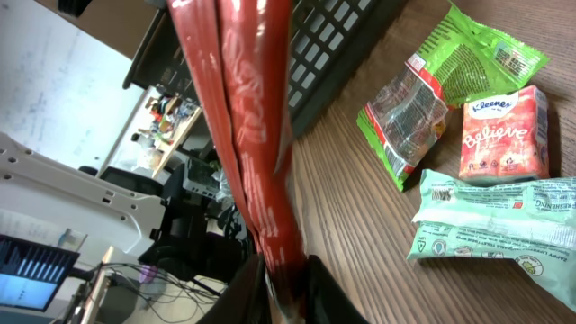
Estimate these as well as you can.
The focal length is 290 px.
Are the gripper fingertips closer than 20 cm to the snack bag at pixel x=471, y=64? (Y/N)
N
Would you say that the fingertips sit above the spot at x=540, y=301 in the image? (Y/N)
Y
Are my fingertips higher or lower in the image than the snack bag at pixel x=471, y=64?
lower
